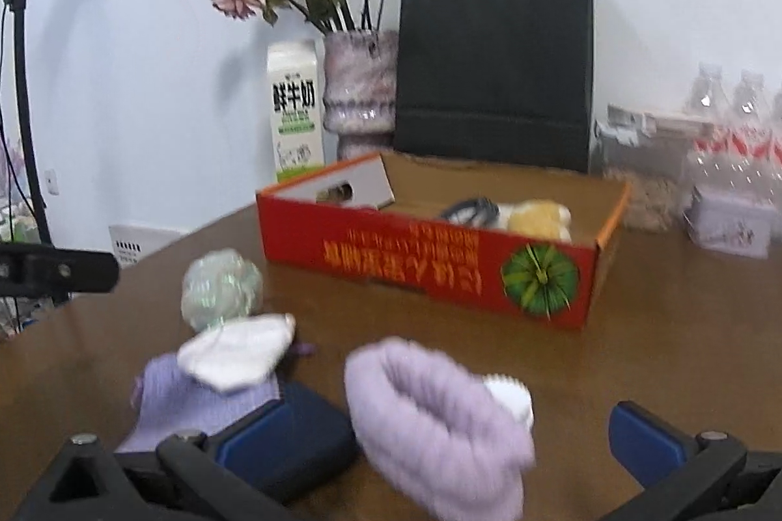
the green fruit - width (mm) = 55
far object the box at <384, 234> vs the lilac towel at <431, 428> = box
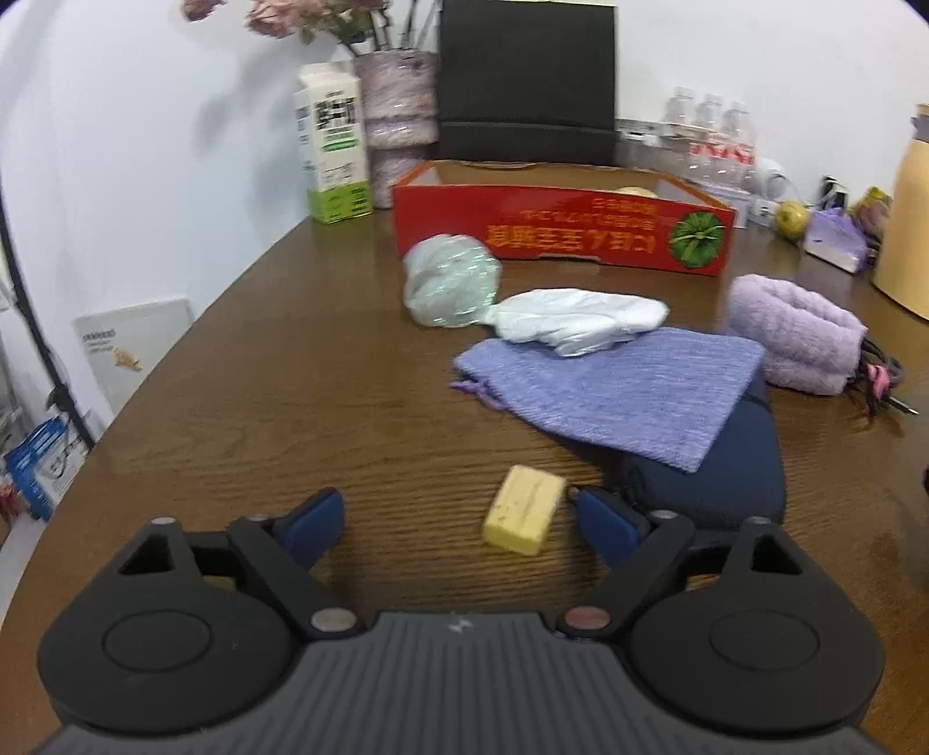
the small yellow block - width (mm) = 22
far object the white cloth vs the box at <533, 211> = box
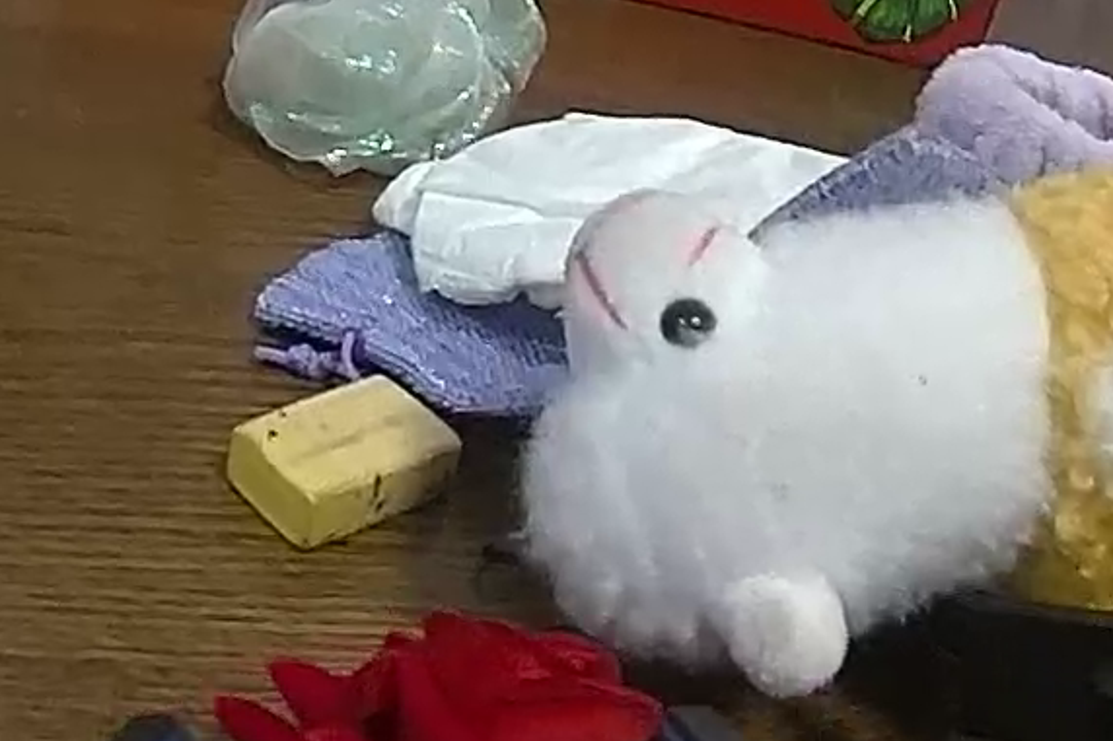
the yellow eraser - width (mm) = 22
